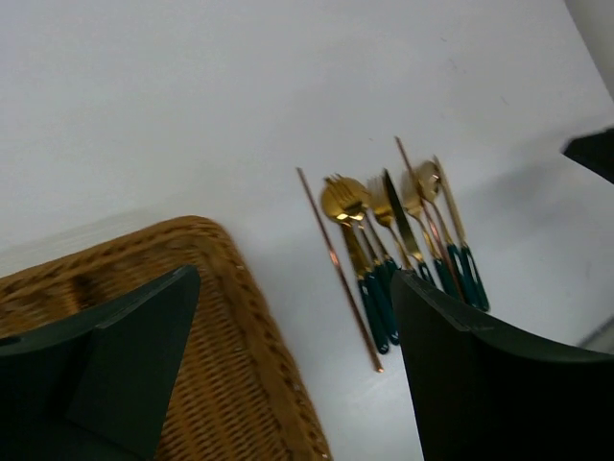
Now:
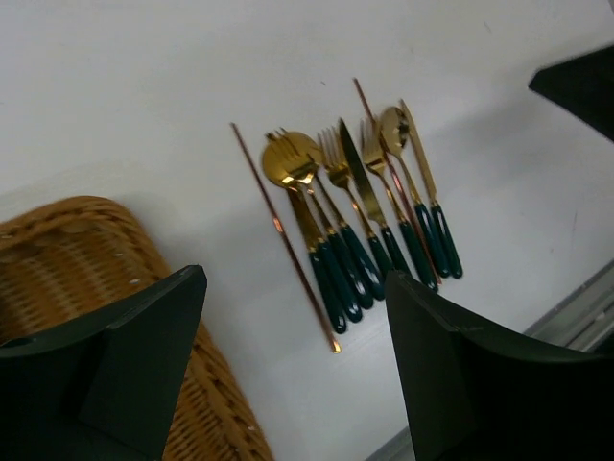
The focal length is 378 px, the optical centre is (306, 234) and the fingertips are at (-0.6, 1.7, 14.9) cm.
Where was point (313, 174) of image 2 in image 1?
[363, 213]
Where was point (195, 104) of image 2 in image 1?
[269, 150]
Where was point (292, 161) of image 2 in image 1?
[346, 201]
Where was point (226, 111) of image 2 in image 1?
[293, 158]
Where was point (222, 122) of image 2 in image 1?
[290, 166]
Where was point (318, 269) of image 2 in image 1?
[365, 295]
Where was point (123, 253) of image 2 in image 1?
[207, 268]
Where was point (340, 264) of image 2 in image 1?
[384, 292]
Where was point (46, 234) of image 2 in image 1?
[158, 246]
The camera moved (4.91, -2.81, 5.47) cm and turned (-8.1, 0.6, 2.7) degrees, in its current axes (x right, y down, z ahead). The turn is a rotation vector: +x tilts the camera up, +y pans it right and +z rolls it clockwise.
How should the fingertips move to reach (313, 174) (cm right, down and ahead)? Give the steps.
In image 1: (363, 213)
Lens distortion: small
Without the rotation = (363, 213) rotated by (8.1, -0.6, -2.7) degrees = (358, 156)
Disparity in x = 358 − 313 = 45 px
Pixels from centre = 358 − 306 = 52 px
Depth = (focal length × move right − pixels from centre × move ahead) / disparity = (378 × 4.91 − 52 × 5.47) / 45 = (1855.98 − 284.44) / 45 = 1571.54 / 45 = 34.9 cm
Right of the camera = (x − centre x) × depth / focal length = (313 − 306) × 34.9 / 378 = 0.6 cm
Down from the camera = (y − centre y) × depth / focal length = (174 − 234) × 34.9 / 378 = -5.5 cm
From the fingertips = (right, down, depth) − fingertips = (0.6, -5.5, 34.9) − (-0.6, 1.7, 14.9) = (1.2, -7.2, 20.0) cm
Would the fingertips close on that exact spot? no
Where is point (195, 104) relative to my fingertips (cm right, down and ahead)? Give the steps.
In image 1: (269, 150)
Lens distortion: small
Without the rotation = (269, 150) rotated by (8.1, -0.6, -2.7) degrees = (258, 94)
Disparity in x = 258 − 195 = 63 px
Pixels from centre = 258 − 306 = -48 px
Depth = (focal length × move right − pixels from centre × move ahead) / disparity = (378 × 4.91 − (-48) × 5.47) / 63 = (1855.98 − (-262.56)) / 63 = 2118.54 / 63 = 33.6 cm
Right of the camera = (x − centre x) × depth / focal length = (195 − 306) × 33.6 / 378 = -9.9 cm
Down from the camera = (y − centre y) × depth / focal length = (104 − 234) × 33.6 / 378 = -11.6 cm
From the fingertips = (right, down, depth) − fingertips = (-9.9, -11.6, 33.6) − (-0.6, 1.7, 14.9) = (-9.3, -13.3, 18.7) cm
Would the fingertips close on that exact spot? no
